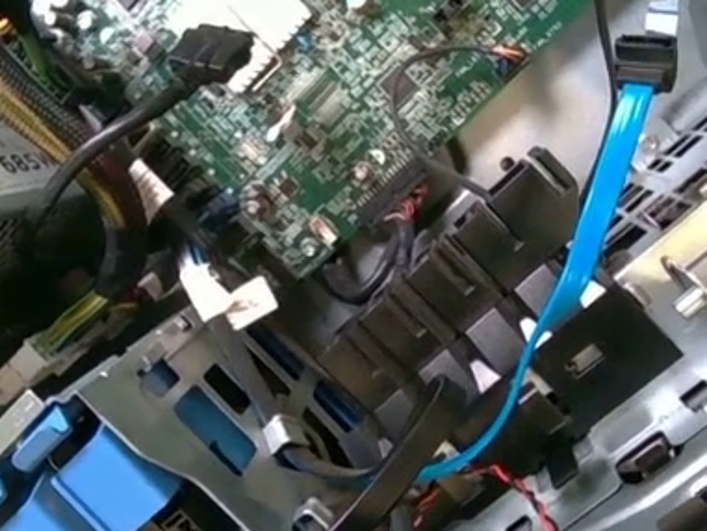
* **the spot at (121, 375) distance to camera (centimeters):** 20.5
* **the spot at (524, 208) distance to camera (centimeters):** 22.4
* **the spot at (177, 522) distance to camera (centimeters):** 19.5
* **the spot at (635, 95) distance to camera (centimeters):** 18.5
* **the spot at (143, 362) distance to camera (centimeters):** 21.6
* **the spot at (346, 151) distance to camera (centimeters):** 30.1
